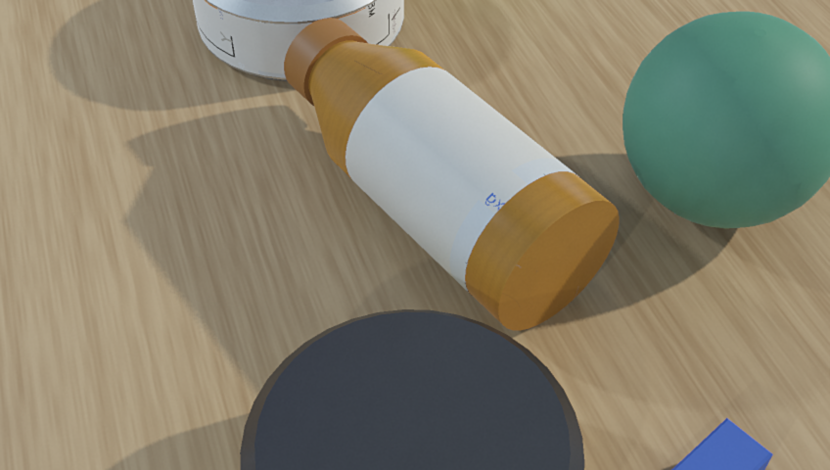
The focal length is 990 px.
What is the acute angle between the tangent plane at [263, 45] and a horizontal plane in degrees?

90°.

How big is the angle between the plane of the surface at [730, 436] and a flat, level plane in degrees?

0°.

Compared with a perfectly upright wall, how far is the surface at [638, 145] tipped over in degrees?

0°.

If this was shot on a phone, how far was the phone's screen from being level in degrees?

42°.

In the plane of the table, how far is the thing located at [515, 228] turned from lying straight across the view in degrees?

52°.

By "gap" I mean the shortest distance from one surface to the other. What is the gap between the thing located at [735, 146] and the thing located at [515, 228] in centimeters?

2.2 cm.

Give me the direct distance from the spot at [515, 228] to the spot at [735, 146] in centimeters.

7.1 cm.

